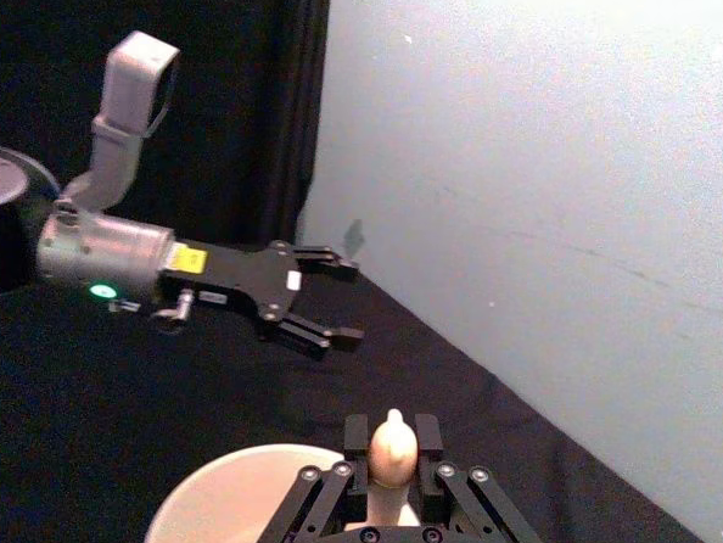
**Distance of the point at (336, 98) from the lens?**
I'd estimate 89 cm.

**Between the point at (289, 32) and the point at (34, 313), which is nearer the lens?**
The point at (34, 313) is nearer.

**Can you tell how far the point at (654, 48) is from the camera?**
40 cm or so.

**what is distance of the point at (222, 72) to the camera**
The point at (222, 72) sits about 89 cm away.

